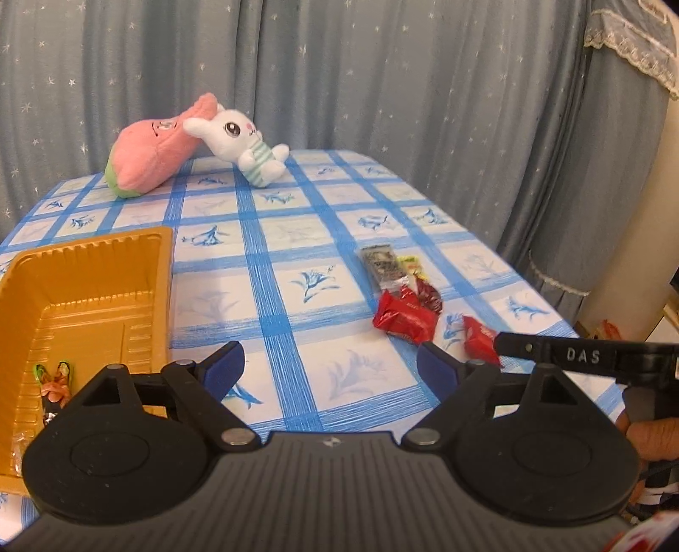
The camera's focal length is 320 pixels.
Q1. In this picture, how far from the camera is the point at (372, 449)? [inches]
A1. 2.2 in

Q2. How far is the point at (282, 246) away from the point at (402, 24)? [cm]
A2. 73.5 cm

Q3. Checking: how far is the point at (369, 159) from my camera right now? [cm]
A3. 75.3 cm

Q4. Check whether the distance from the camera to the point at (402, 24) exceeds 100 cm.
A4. no

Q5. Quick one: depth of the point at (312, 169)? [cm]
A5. 65.8 cm

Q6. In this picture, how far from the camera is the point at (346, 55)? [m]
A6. 0.703 m

